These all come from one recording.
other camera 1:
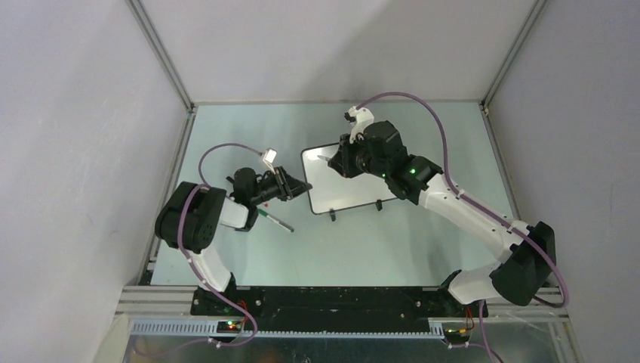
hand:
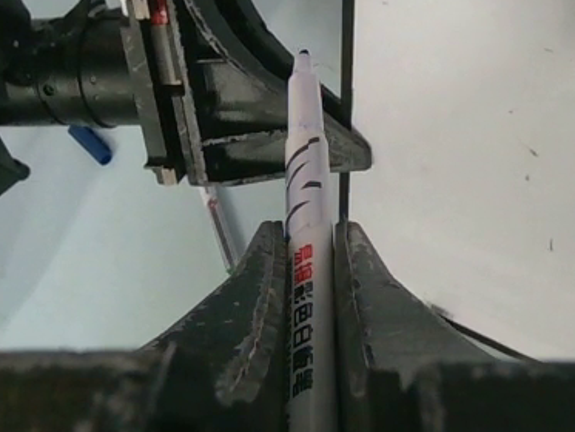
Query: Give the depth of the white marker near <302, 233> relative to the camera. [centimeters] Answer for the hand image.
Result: The white marker near <302, 233> is at a depth of 12.5 cm.
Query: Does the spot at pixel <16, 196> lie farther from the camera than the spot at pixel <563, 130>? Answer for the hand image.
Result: yep
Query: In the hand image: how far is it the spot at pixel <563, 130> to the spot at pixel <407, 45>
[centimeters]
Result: From the spot at pixel <563, 130> to the spot at pixel <407, 45> it is 7.2 cm.
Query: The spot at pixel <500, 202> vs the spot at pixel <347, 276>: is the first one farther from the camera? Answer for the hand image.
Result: yep
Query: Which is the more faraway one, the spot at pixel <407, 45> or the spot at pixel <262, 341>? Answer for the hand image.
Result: For the spot at pixel <407, 45> versus the spot at pixel <262, 341>, the deeper object is the spot at pixel <407, 45>.
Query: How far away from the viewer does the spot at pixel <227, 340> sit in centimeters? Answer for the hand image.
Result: Seen from the camera, the spot at pixel <227, 340> lies at a depth of 8.1 cm.
